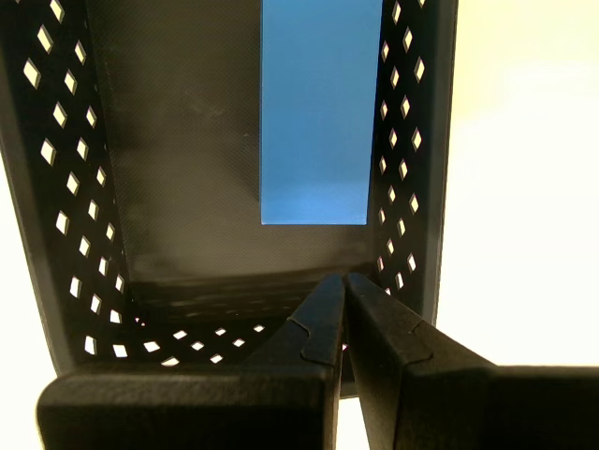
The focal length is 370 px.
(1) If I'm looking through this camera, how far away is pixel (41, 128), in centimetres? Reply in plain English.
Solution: Somewhere near 13.0 centimeters.
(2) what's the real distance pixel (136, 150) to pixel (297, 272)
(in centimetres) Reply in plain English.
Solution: It comes to 11.1 centimeters.
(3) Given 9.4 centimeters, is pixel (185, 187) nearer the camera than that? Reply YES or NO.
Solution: NO
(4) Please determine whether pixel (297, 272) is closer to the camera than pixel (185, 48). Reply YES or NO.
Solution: NO
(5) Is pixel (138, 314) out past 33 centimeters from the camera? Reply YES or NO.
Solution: NO
